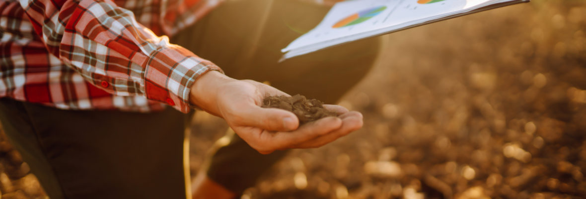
distance the shirt cuff at column 174, row 76 and the dark soil clump at column 299, row 107
(in metres) Roughly is fine. Just the number.
0.14
how wide the shirt cuff at column 174, row 76 is (metres)? Roughly is fine. Just the number.
0.07
Okay, and how long is the dark soil clump at column 299, row 107 (metres)? Roughly is fine. Just the number.
0.08
